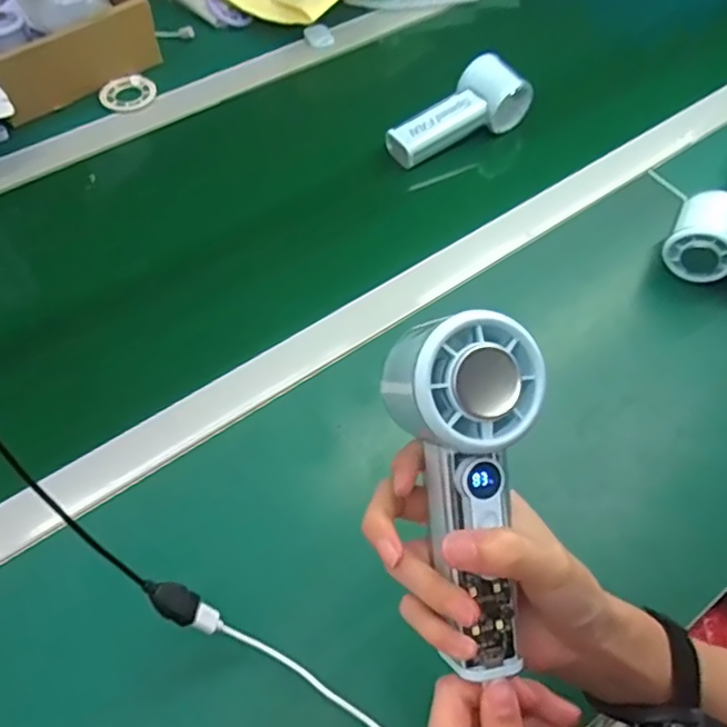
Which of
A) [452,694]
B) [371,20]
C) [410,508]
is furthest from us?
[371,20]

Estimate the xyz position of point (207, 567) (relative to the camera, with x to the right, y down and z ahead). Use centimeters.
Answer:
(-10.9, 14.3, 44.9)

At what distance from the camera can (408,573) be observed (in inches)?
11.00

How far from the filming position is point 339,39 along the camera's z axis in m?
0.78

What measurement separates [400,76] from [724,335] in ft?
2.21

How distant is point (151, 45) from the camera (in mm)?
709

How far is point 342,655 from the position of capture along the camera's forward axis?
45.1cm

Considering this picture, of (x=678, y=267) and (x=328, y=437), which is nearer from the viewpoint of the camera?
(x=328, y=437)

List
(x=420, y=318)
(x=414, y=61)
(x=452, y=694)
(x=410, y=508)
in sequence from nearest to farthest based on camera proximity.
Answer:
(x=452, y=694), (x=410, y=508), (x=420, y=318), (x=414, y=61)

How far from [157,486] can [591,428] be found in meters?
0.32

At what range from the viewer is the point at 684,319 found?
56.0 centimetres

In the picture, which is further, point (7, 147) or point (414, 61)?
point (414, 61)

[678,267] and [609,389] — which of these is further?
[678,267]

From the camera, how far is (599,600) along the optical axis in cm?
29.0

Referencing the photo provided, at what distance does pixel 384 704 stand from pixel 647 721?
190 mm

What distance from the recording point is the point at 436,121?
0.64m

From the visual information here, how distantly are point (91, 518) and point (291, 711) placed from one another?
6.89 inches

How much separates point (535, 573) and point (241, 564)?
0.26m

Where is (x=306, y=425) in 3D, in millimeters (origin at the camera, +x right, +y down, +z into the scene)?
(-44, 47, 491)

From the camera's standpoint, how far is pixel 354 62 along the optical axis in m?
0.96

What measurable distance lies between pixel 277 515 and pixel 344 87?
717mm

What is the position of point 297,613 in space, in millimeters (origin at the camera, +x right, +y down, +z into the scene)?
(-47, 177, 456)

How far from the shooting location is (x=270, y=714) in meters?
0.38
